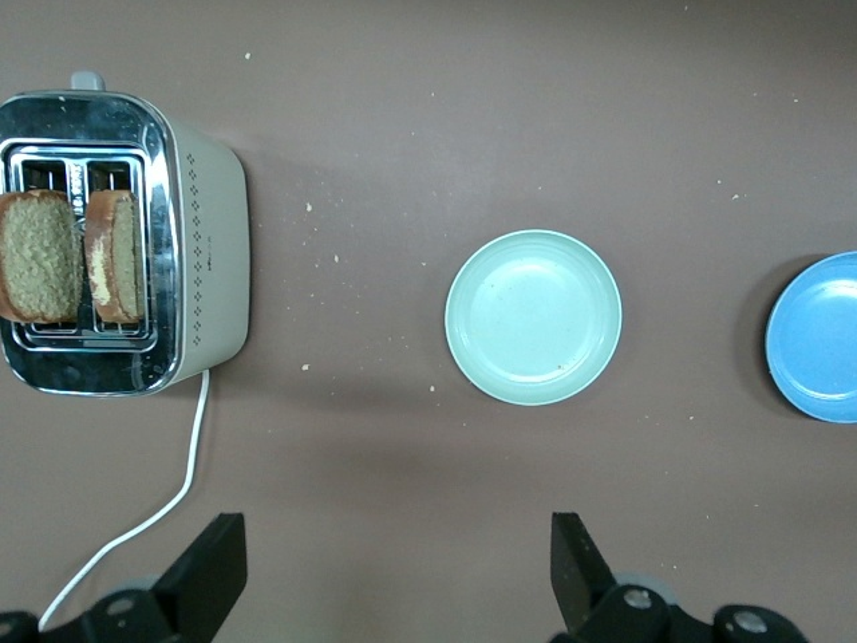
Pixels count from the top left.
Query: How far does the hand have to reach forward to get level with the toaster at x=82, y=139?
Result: About 10.2 inches.
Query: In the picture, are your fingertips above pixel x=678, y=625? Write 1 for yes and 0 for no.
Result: 1.
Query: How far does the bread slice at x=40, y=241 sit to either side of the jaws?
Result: From here, 11.8 inches left.
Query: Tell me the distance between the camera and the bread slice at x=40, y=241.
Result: Roughly 16.0 inches from the viewpoint.
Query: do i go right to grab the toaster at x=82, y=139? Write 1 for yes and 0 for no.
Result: 0
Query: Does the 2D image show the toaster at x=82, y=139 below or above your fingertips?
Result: The toaster at x=82, y=139 appears above the fingertips in the 2D image.
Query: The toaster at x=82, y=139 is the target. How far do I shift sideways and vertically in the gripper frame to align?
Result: Go 10.5 inches left and 7.4 inches up.
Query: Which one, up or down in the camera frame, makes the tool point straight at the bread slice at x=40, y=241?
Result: Looks like up.
